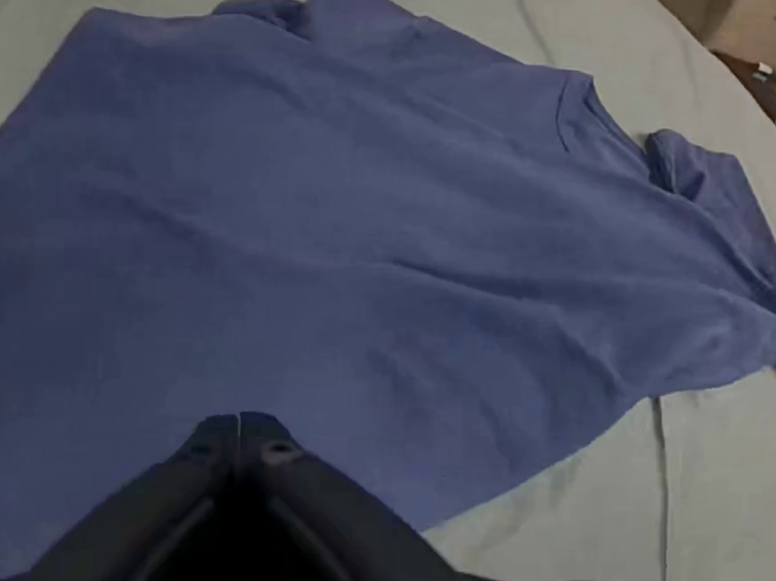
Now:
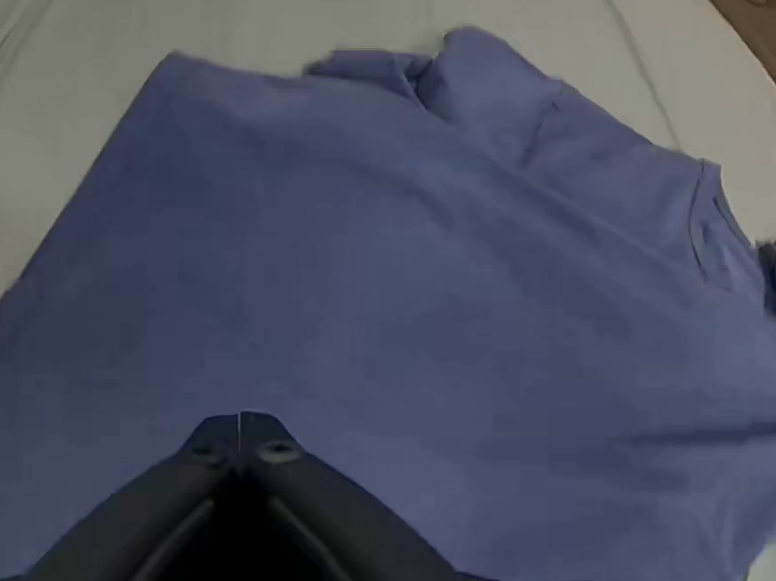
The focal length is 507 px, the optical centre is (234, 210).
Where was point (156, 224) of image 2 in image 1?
[78, 120]
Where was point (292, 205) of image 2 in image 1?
[178, 102]
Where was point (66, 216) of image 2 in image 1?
[14, 120]
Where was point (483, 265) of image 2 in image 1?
[333, 139]
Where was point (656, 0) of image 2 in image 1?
out of view
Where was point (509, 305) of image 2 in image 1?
[356, 167]
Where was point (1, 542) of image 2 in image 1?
out of view
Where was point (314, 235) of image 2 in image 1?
[192, 119]
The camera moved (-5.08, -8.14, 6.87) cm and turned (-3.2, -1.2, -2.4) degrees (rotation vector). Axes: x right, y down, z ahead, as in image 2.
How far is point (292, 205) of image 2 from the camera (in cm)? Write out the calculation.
Match in image 1: (178, 102)
Lens distortion: small
Without the rotation = (178, 102) rotated by (3.2, 1.2, 2.4) degrees = (193, 70)
Disparity in y = 70 - 205 = -135 px
Pixels from centre = 70 - 210 = -140 px
Depth = (focal length * move down - pixels from centre * move ahead) / disparity = (507 * (-8.14) - (-140) * 6.87) / (-135) = (-4126.98 - (-961.8)) / (-135) = -3165.18 / (-135) = 23.4 cm
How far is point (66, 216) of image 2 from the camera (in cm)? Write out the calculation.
Match in image 1: (14, 120)
Lens distortion: too large to triangulate
Estimated depth ~ 22.7 cm
